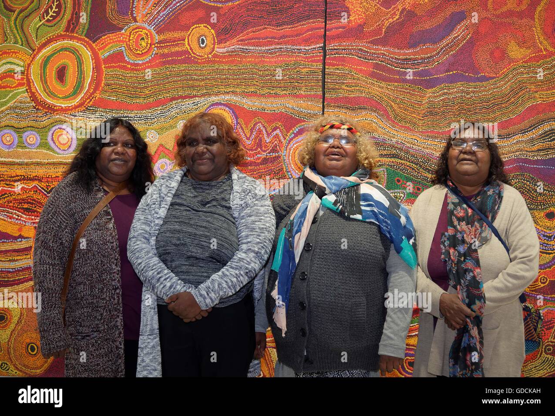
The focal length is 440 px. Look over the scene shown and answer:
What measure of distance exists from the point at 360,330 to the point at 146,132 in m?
2.19

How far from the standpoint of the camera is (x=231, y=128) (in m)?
2.54

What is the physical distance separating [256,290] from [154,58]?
79.3 inches

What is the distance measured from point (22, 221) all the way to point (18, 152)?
528 mm

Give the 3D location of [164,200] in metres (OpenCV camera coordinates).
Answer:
(-0.59, -0.04, 2.33)

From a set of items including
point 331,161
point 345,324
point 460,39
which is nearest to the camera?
point 345,324

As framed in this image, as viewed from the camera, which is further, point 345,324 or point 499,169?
point 499,169

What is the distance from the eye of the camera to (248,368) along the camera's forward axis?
2.24 meters

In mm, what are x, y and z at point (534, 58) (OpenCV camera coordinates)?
(1836, -1072, 3164)

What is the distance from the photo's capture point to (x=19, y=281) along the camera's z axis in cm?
336

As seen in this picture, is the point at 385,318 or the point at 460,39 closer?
the point at 385,318

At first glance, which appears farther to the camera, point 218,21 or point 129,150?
point 218,21

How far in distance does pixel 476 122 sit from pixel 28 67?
333cm

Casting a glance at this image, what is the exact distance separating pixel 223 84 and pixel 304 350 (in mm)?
2072

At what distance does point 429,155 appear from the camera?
3.19 meters

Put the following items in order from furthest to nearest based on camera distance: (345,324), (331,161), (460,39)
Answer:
1. (460,39)
2. (331,161)
3. (345,324)

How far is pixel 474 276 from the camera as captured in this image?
2.27 m

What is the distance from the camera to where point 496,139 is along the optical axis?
3.11 metres

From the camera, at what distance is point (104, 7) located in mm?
3410

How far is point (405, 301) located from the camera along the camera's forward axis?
207 cm

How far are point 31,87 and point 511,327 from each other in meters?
3.65

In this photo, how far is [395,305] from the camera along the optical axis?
6.85ft

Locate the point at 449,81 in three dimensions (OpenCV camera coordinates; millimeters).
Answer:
(1231, -907, 3178)
